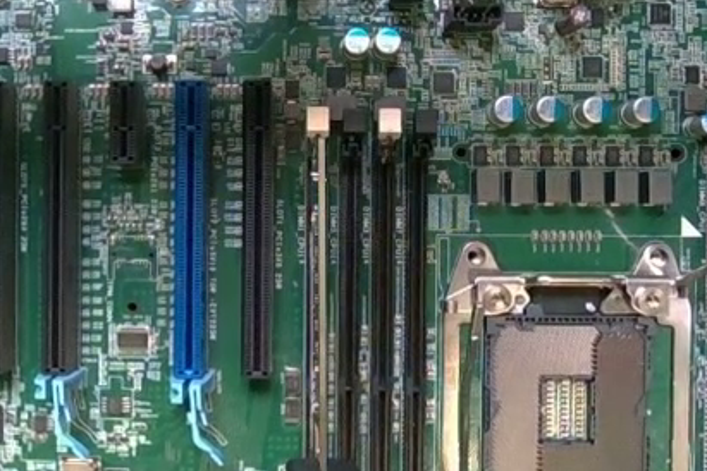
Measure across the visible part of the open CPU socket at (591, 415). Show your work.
Physical size: about 7.6 cm
Edge pixels: (444, 415), (690, 415)
Size in pixels = 690 - 444 = 246 px
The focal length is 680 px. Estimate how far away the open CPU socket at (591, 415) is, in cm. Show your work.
Distance from the camera = focal length * physical size / size in pixels = 680 * 7.6 / 246 = 21.0 cm
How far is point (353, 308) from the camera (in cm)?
21.0
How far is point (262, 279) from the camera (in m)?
0.207
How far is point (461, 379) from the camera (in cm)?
21.0
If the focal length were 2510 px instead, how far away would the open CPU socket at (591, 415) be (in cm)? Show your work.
Distance from the camera = focal length * physical size / size in pixels = 2510 * 7.6 / 246 = 77.5 cm
